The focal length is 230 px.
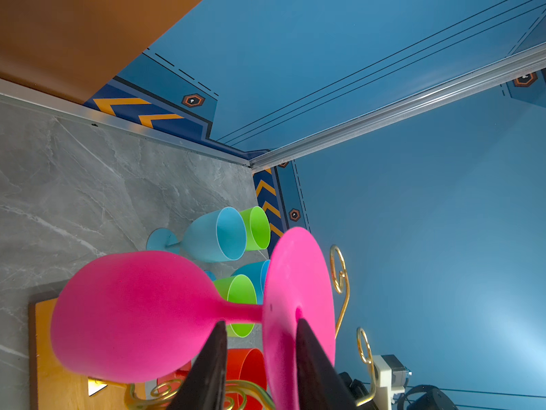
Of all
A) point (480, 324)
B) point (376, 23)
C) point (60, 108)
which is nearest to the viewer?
point (60, 108)

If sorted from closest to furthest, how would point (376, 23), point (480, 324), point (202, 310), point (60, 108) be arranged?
point (202, 310), point (60, 108), point (376, 23), point (480, 324)

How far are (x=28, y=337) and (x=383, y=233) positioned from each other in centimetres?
80.0

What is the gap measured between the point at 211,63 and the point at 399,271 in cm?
72.8

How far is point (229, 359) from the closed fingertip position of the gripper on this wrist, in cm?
30.5

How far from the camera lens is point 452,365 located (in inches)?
26.54

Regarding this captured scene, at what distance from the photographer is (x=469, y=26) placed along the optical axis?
447 mm

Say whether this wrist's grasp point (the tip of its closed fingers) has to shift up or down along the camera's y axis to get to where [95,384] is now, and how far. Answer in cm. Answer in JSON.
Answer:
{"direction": "down", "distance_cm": 16.3}

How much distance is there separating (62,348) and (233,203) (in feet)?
1.829

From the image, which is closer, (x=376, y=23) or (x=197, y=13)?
(x=197, y=13)

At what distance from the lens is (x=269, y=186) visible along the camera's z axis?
0.907m

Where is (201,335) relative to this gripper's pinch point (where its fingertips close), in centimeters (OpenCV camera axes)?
(-3.4, 1.7, 3.0)

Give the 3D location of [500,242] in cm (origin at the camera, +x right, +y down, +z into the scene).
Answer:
(59.2, 9.1, 63.3)

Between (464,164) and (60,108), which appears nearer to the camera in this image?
(60,108)

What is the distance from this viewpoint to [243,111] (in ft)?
1.770

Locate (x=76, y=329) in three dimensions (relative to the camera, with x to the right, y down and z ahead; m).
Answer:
(-0.121, 0.072, 0.137)

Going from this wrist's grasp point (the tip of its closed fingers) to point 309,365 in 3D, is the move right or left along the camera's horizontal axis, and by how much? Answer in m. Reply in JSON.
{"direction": "right", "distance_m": 0.017}

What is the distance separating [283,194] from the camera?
88.4 cm

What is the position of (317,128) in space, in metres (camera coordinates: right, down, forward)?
(0.141, -0.233, 0.751)

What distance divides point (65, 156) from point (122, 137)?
0.106 m

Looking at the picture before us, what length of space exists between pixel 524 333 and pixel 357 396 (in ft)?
1.715

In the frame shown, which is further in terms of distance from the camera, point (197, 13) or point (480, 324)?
point (480, 324)

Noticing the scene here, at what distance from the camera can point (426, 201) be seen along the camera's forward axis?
698 mm

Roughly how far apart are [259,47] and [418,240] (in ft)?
2.154

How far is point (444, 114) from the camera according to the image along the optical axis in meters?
0.681

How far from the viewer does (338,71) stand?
482 mm

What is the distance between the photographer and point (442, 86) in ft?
2.135
